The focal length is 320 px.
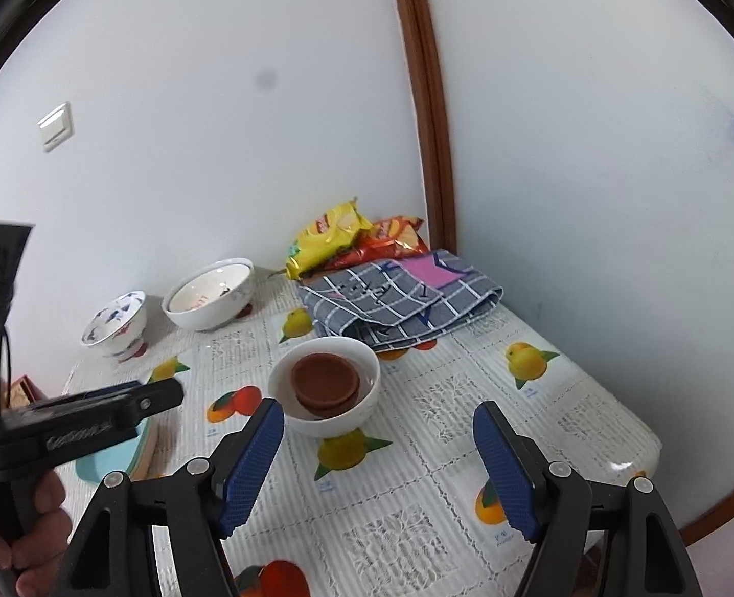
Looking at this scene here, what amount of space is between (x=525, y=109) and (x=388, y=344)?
1.431 feet

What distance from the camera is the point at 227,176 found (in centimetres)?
56.8

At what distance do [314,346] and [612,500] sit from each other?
0.340 metres

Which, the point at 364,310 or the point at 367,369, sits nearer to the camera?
the point at 367,369

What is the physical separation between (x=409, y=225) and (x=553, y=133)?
0.311 meters

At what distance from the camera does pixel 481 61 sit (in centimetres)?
43.3

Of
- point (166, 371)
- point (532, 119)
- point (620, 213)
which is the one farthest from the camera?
point (166, 371)

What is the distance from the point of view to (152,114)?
43.9cm

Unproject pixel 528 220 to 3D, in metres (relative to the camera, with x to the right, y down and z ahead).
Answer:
(0.285, -0.145, 0.500)

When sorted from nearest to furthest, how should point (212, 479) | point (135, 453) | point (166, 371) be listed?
point (212, 479) → point (135, 453) → point (166, 371)

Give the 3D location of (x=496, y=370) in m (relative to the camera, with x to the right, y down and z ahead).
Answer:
(0.158, 0.086, 0.357)

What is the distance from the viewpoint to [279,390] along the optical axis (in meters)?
0.321

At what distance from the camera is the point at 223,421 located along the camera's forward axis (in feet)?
1.150

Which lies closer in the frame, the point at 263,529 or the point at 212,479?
the point at 212,479

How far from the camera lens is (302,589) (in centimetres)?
17.7

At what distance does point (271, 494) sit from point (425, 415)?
7.30 inches

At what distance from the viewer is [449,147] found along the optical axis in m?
0.640

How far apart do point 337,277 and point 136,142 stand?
0.509m

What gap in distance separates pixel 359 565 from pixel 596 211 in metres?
0.510

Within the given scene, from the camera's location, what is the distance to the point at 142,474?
26.8 centimetres

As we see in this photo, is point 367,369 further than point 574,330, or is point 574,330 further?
point 574,330

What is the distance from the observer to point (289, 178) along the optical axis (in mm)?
620

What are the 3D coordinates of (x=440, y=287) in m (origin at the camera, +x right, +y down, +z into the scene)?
(0.112, -0.018, 0.472)
